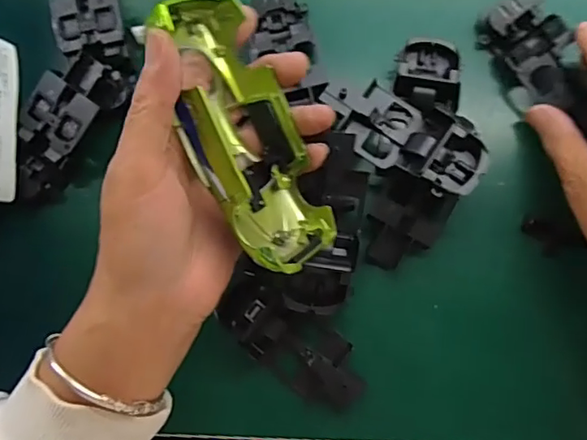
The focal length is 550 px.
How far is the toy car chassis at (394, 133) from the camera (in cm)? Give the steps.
Edge pixels: (320, 98), (486, 166)
Real span ≈ 10.7 cm
Span in pixels = √((486 - 320)² + (166 - 98)²) = 179 px
Distance = focal length × real span / span in pixels = 550 × 10.7 / 179 = 32.9 cm
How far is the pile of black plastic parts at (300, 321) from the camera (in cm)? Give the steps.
Edge pixels: (339, 232), (339, 411)
Real span ≈ 11.1 cm
Span in pixels = 411 - 232 = 179 px
Distance = focal length × real span / span in pixels = 550 × 11.1 / 179 = 34.1 cm
